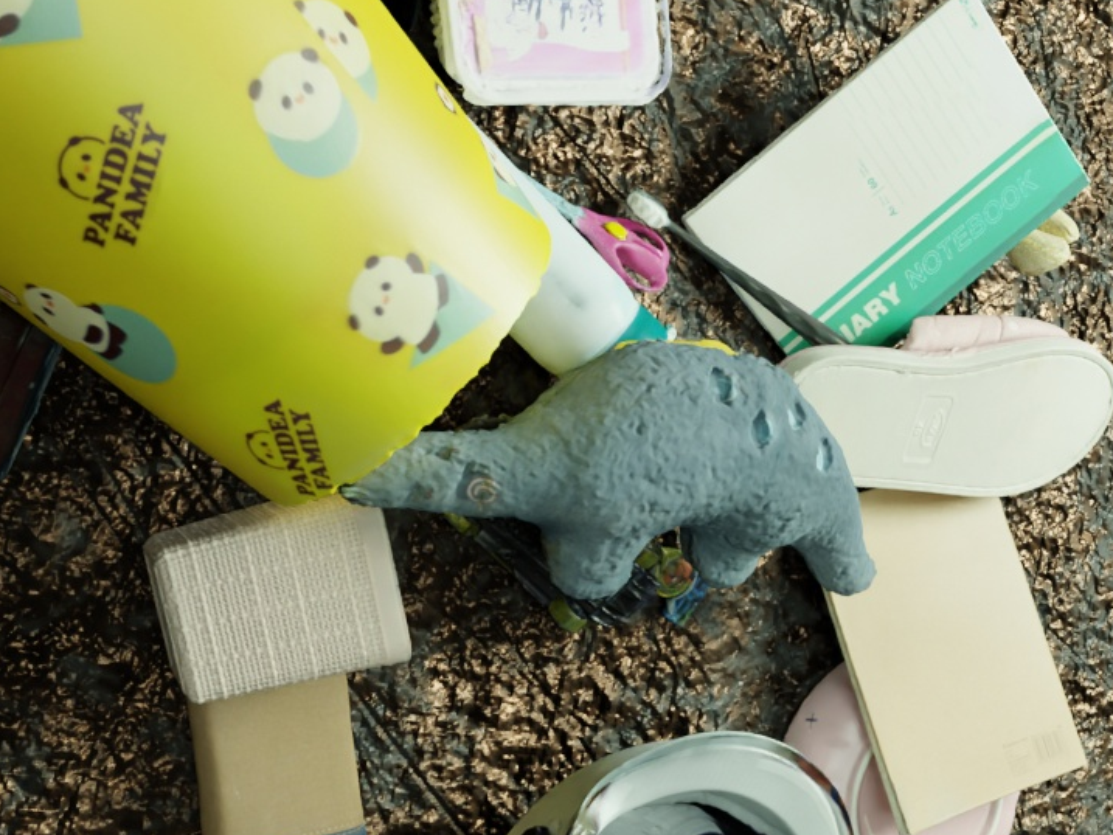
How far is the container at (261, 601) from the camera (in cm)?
72.2
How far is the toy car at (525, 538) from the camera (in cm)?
79.6
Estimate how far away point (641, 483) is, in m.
0.696
